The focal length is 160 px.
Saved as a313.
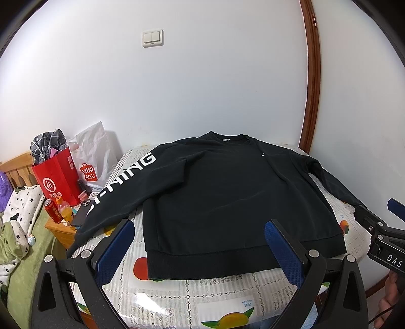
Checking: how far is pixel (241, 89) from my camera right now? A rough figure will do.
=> I'd estimate 58 centimetres.
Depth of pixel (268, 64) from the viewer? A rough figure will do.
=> I'd estimate 51 centimetres.
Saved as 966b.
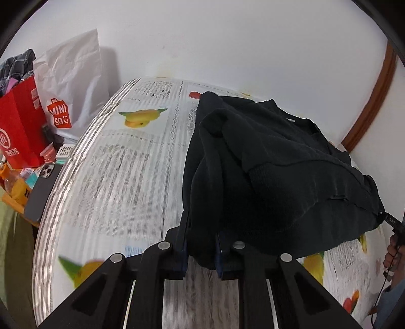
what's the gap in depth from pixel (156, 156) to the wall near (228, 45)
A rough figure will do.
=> The wall near (228, 45) is farther by 11 centimetres.
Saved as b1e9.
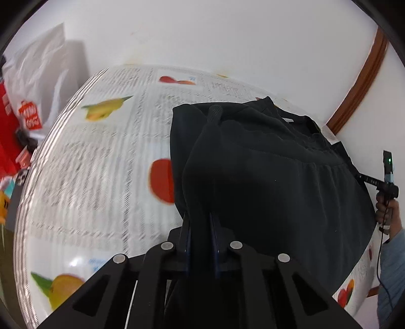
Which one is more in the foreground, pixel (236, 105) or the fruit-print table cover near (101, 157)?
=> That would be the fruit-print table cover near (101, 157).
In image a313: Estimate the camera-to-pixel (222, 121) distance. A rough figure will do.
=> Somewhere near 66 centimetres.
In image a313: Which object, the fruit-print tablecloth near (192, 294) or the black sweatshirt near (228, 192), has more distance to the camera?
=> The black sweatshirt lies farther out.
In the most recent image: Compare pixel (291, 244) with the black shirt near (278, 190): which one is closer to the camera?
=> It looks like pixel (291, 244) is nearer.
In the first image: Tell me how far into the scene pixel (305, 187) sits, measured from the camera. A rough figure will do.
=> About 39 centimetres.
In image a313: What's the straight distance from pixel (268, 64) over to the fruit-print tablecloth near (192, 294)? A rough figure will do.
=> I get 81 centimetres.
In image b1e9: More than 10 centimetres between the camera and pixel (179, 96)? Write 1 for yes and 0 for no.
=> 1
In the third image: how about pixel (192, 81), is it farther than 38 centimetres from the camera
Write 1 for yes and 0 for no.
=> 0
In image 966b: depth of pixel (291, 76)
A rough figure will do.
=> It's roughly 34 centimetres from the lens.
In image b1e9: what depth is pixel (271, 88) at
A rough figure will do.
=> I'd estimate 41 centimetres.
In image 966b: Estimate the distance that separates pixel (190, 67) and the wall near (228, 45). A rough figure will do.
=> That's roughly 12 centimetres.
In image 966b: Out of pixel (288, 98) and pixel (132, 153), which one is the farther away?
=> Pixel (288, 98).
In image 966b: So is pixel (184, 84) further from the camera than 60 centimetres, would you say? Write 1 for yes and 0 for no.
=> 0
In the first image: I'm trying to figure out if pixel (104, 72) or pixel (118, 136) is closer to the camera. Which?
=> Pretty sure it's pixel (104, 72).
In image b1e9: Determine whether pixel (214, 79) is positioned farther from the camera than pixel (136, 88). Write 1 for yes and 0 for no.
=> 1
